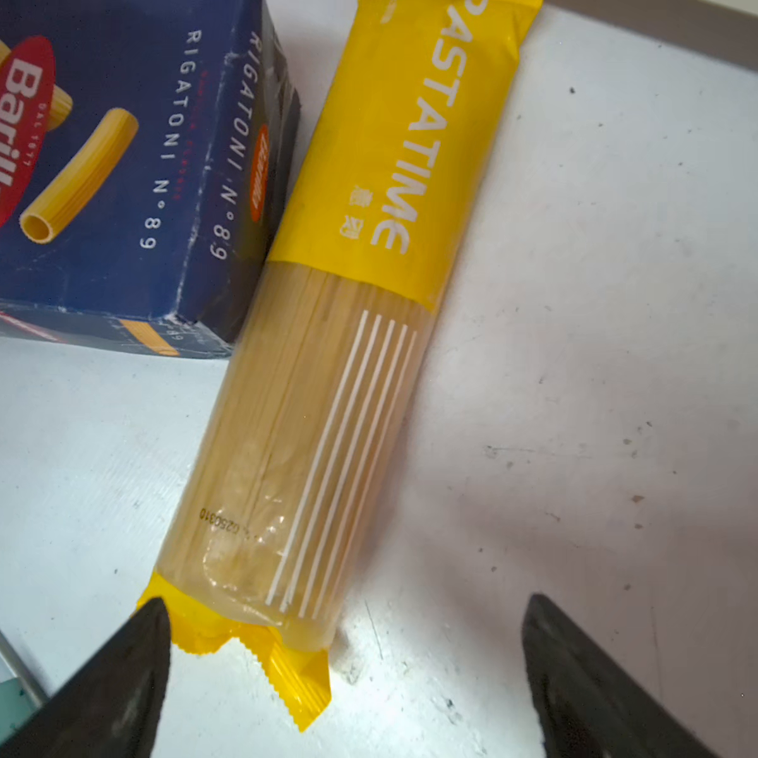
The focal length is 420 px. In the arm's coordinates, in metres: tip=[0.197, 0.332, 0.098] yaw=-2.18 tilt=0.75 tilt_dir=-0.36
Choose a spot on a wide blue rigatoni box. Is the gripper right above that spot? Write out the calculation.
Wide blue rigatoni box: at (50, 187)
Spot straight below the gripper: (382, 561)
Offset right in the picture ≈ -0.121 m
Offset up in the picture ≈ 0.136 m
Picture right, in the arm's axes = (cos(yaw), sin(yaw)) = (cos(-2.18), sin(-2.18)) = (-0.572, -0.820)
Picture up, in the arm's axes = (-sin(yaw), cos(yaw)) = (0.820, -0.572)
Move = offset right · picture right + offset up · picture up = -0.121 · (-0.572, -0.820) + 0.136 · (0.820, -0.572) = (0.181, 0.021) m
Goal = tip + move = (0.197, 0.332) + (0.181, 0.021) = (0.378, 0.353) m
Distance to move = √(0.181² + 0.021²) = 0.182 m
Lined up (within 0.02 m)? 0.182 ≥ 0.02, so no
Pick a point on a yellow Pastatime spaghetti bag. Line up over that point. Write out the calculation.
Yellow Pastatime spaghetti bag: at (252, 572)
Spot straight below the gripper: (382, 561)
Offset right in the picture ≈ -0.042 m
Offset up in the picture ≈ 0.000 m
Picture right, in the arm's axes = (cos(yaw), sin(yaw)) = (cos(-2.18), sin(-2.18)) = (-0.572, -0.820)
Picture up, in the arm's axes = (-sin(yaw), cos(yaw)) = (0.820, -0.572)
Move = offset right · picture right + offset up · picture up = -0.042 · (-0.572, -0.820) + 0.000 · (0.820, -0.572) = (0.024, 0.034) m
Goal = tip + move = (0.197, 0.332) + (0.024, 0.034) = (0.221, 0.366) m
Distance to move = √(0.024² + 0.034²) = 0.042 m
Lined up already (within 0.02 m)? 0.042 ≥ 0.02, so no
